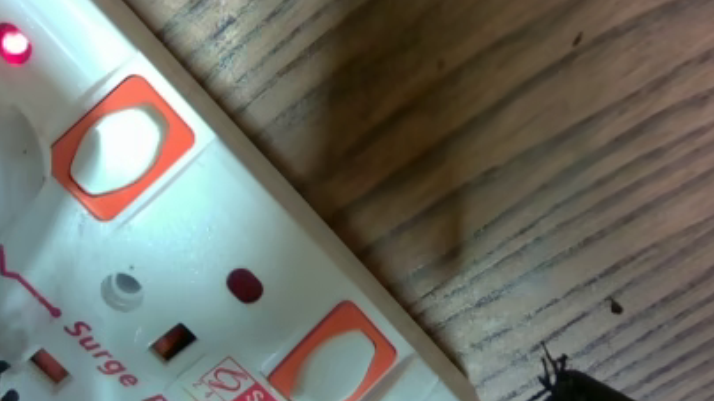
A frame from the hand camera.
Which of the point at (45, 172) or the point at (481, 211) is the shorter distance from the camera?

The point at (45, 172)

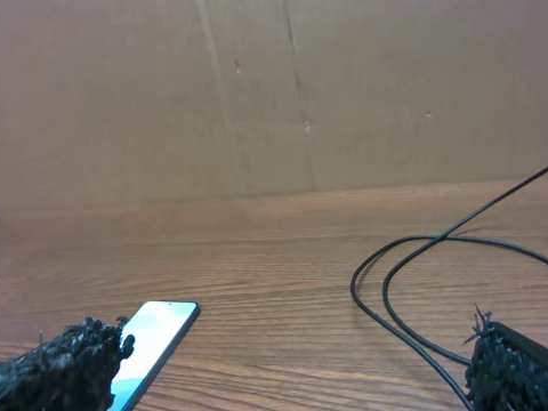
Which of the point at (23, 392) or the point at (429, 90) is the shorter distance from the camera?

The point at (23, 392)

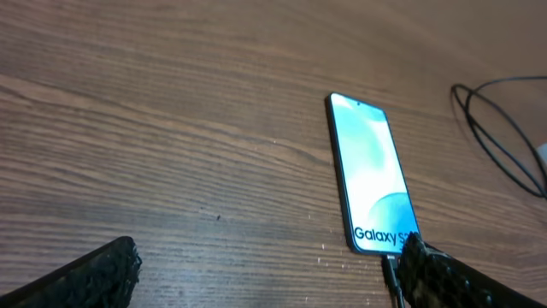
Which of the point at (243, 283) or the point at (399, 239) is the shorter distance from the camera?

The point at (243, 283)

